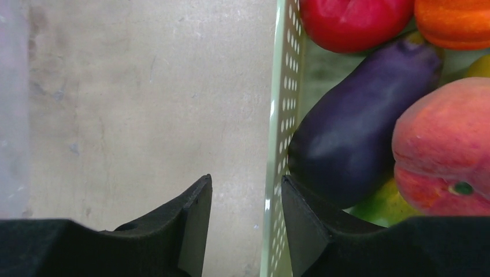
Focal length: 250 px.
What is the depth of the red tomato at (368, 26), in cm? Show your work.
Physical size: about 6.3 cm
Edges: (303, 26), (404, 26)
Size in pixels = 404 - 303 = 101 px
Distance from the camera = focal length * physical size / size in pixels = 250 * 6.3 / 101 = 15.6 cm
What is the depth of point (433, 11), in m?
0.13
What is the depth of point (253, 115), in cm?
24.8
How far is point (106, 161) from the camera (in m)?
0.31
